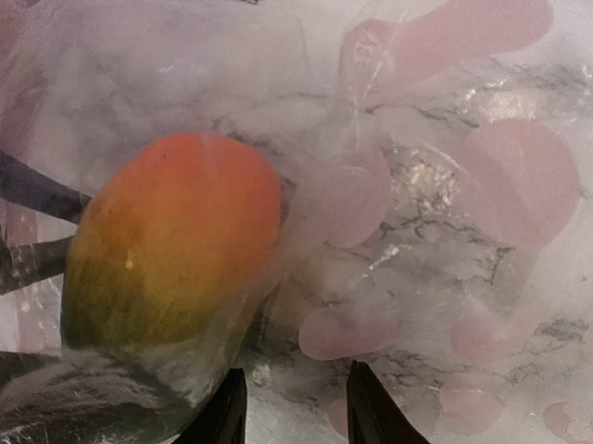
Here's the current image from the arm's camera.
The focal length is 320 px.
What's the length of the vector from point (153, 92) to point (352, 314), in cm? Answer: 13.2
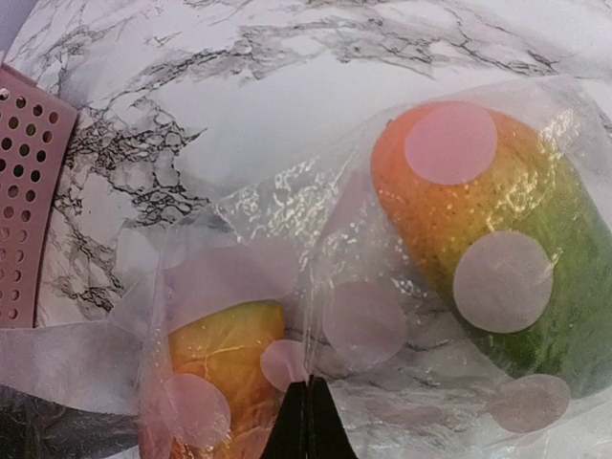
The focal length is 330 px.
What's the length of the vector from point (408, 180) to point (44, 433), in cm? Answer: 17.2
